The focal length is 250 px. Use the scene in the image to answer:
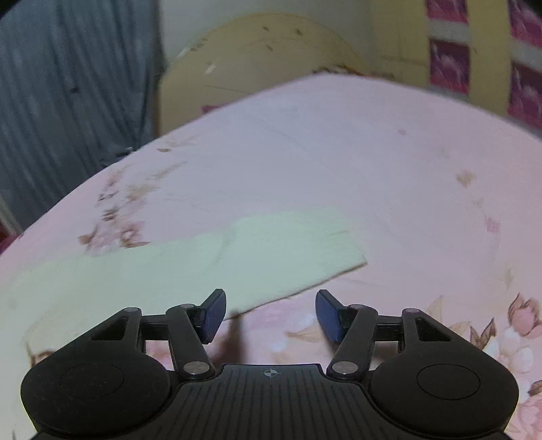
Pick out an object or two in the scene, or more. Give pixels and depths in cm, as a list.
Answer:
- cuff (342, 250): 18.4 cm
- sleeve (271, 250): 19.9 cm

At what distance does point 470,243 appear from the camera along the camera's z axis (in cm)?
15.6

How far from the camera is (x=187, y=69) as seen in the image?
1231mm

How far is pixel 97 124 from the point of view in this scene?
3.658ft

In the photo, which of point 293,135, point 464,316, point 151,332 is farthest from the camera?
point 293,135

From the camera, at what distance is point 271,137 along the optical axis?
34.5 centimetres

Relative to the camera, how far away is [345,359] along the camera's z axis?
6.1cm

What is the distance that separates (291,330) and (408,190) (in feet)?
0.554

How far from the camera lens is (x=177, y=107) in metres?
1.340

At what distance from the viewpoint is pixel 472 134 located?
25.7 cm

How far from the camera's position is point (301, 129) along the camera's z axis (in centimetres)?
34.6

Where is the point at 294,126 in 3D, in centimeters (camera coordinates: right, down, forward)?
(3.6, -16.4, 35.7)

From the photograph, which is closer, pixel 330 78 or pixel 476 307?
pixel 476 307

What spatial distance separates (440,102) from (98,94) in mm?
1586

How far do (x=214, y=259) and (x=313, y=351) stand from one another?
0.111 metres

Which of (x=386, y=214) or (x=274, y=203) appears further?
(x=274, y=203)

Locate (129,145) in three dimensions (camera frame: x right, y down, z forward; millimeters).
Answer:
(-863, -544, 1296)

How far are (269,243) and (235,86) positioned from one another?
160.0 cm
